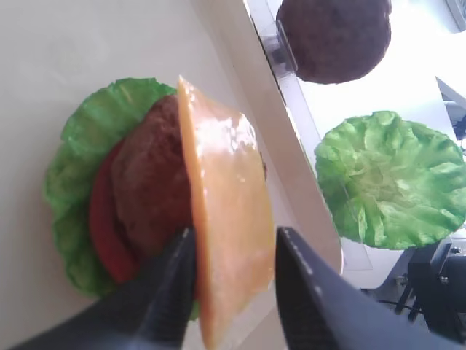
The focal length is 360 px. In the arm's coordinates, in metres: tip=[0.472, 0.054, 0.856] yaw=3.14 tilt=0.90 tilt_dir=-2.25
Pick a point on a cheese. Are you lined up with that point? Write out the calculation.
Cheese: at (222, 189)
Where the gripper would land if lowered vertically: (236, 241)
Offset right in the image: about -0.009 m
Offset up in the image: about 0.016 m
Image right, in the arm's axes = (cos(yaw), sin(yaw)) = (cos(3.14), sin(3.14)) = (-1.000, 0.002)
Image up, in the arm's axes = (-sin(yaw), cos(yaw)) = (-0.002, -1.000)
Move = offset right * image right + offset up * image up = -0.009 * (-1.000, 0.002) + 0.016 * (-0.002, -1.000) = (0.009, -0.016) m
New position = tip + move = (0.472, 0.054) + (0.009, -0.016) = (0.481, 0.038) m
Distance to move = sqrt(0.009^2 + (-0.016)^2) = 0.018 m
Lined up (within 0.02 m)? 0.018 < 0.02, so yes
